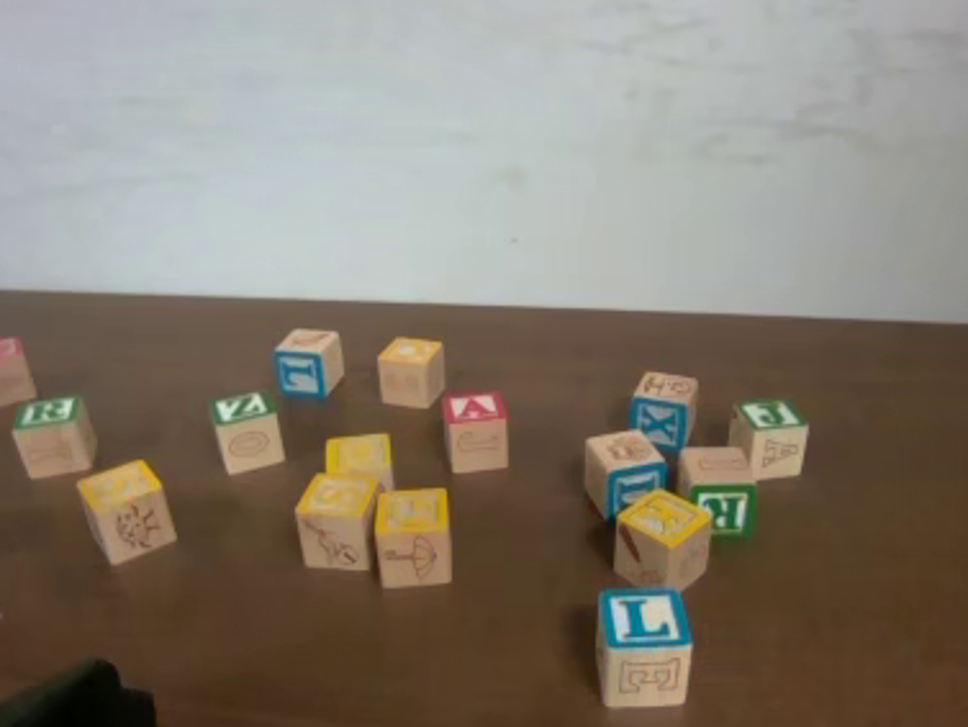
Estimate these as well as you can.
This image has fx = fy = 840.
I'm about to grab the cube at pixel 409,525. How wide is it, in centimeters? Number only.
3.0
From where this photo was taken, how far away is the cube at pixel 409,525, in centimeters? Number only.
35.5
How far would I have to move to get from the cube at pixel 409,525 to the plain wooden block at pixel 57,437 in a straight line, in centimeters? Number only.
21.4
